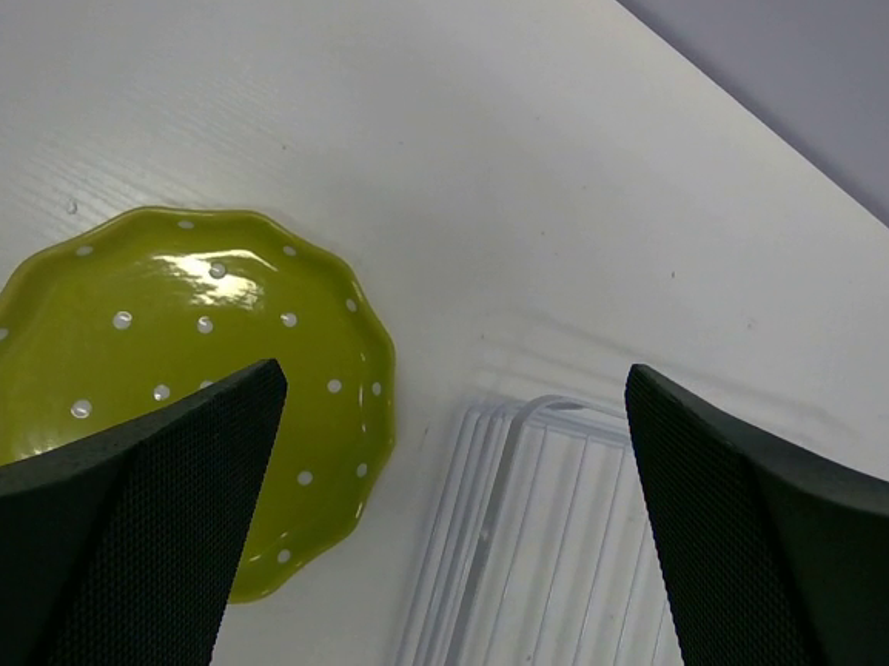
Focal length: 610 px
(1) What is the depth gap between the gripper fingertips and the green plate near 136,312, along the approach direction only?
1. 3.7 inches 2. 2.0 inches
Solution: 1. 3.7 inches
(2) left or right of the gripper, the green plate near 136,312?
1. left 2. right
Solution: 1. left
